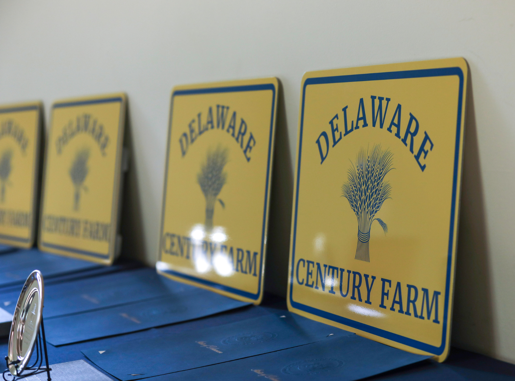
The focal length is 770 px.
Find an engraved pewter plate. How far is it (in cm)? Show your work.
Location: (25, 323)
Edges: (14, 375), (37, 270)
Size in the image = sqrt((37 - 14)^2 + (375 - 270)^2) = 107 px
Real size: about 15.3 cm
Depth = focal length * real size / size in the image = 770 * 15.3 / 107 = 110.1 cm
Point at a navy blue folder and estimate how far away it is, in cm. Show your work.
Location: (137, 317)
Edges: (46, 333), (248, 303)
Size in the image = sqrt((248 - 46)^2 + (333 - 303)^2) = 204 px
Real size: about 37.0 cm
Depth = focal length * real size / size in the image = 770 * 37.0 / 204 = 139.7 cm
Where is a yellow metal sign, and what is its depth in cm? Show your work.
Location: (380, 200)
Edges: (374, 338), (384, 66)
Size in the image = sqrt((384 - 374)^2 + (338 - 66)^2) = 272 px
Real size: about 44.1 cm
Depth = focal length * real size / size in the image = 770 * 44.1 / 272 = 124.8 cm
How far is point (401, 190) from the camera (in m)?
1.230
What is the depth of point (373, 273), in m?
1.253
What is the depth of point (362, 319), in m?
1.259
